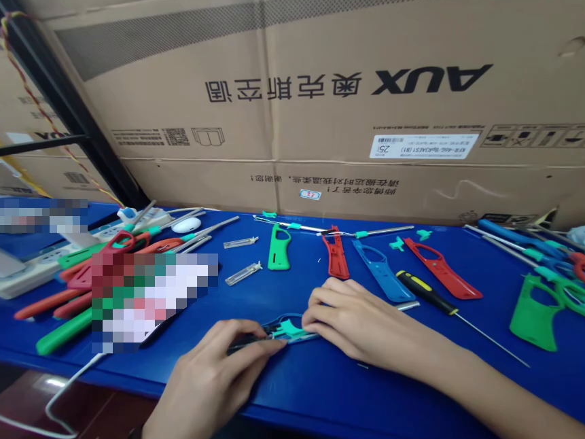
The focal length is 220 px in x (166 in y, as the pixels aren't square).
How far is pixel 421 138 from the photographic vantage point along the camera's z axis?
0.340 metres

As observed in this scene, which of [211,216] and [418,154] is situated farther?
[211,216]

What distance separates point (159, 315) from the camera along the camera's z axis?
30.1 centimetres

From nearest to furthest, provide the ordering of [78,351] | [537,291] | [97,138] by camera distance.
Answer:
[78,351]
[537,291]
[97,138]

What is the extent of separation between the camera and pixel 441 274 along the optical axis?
0.349 meters

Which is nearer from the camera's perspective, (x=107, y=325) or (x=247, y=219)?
(x=107, y=325)

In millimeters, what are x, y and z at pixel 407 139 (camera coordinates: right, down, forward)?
(180, -167, 345)

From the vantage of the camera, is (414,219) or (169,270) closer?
(169,270)

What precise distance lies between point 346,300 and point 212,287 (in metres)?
0.212

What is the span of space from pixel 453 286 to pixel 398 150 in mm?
284

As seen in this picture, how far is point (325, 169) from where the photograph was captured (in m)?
0.409

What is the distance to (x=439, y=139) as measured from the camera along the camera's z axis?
13.40 inches

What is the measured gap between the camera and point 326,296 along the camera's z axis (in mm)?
236

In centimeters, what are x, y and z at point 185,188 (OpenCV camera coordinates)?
(-25.8, -9.8, 51.1)

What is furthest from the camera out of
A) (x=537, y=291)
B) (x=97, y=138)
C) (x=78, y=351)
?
(x=97, y=138)

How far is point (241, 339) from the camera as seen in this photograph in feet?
0.828

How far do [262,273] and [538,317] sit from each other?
1.194ft

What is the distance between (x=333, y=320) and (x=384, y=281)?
0.165m

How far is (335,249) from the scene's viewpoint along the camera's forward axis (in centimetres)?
38.9

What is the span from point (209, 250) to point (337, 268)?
0.232 meters

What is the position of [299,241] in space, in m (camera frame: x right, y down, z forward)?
(0.014, 0.056, 0.421)

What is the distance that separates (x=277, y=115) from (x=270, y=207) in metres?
0.246

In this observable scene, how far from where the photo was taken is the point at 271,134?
378mm
